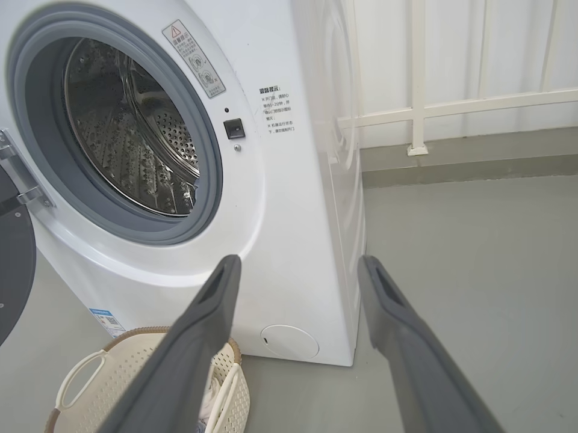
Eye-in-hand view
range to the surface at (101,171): 536 millimetres
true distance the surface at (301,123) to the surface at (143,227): 341 millimetres
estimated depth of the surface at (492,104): 959 millimetres
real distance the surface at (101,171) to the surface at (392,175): 902 millimetres
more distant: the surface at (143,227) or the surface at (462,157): the surface at (462,157)
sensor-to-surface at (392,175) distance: 1082 millimetres
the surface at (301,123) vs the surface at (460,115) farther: the surface at (460,115)
